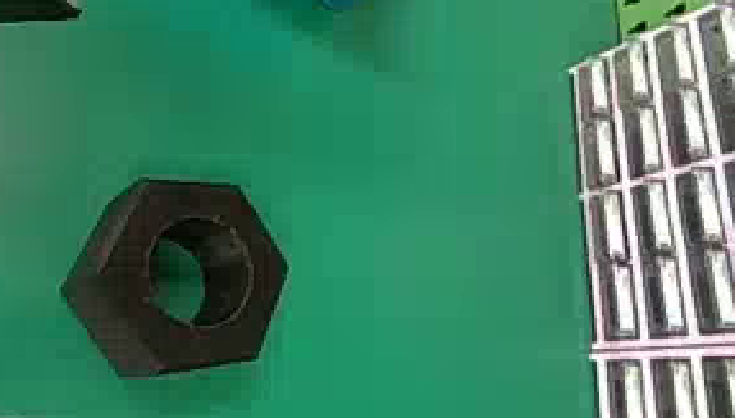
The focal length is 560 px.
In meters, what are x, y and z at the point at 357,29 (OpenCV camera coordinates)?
(-0.008, -0.138, 0.430)

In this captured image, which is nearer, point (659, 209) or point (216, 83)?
point (216, 83)

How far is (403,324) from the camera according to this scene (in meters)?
0.391

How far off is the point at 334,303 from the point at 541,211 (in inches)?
11.03

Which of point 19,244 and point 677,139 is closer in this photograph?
point 19,244

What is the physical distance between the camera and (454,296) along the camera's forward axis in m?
0.435

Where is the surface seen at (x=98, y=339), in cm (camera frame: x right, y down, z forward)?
(-12.1, 5.9, 24.2)

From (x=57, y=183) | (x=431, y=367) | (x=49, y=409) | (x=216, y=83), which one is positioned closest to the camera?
(x=49, y=409)

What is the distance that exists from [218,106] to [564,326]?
15.05 inches

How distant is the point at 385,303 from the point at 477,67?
0.266 metres

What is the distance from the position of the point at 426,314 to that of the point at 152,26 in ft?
0.865

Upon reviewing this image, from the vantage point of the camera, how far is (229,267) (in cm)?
27.5

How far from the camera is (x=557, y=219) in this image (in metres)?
0.566

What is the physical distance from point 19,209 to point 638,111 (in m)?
0.563

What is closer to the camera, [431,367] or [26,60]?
[26,60]

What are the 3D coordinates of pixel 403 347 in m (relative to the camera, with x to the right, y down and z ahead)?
(0.025, 0.097, 0.386)

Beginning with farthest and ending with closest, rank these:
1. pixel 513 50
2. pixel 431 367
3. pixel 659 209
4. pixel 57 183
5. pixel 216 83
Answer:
pixel 513 50 → pixel 659 209 → pixel 431 367 → pixel 216 83 → pixel 57 183

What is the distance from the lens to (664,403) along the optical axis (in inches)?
19.32

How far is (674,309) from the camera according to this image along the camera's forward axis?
506mm

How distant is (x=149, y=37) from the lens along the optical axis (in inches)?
12.11

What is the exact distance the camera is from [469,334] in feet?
1.432

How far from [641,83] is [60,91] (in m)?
0.543

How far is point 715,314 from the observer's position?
480 millimetres
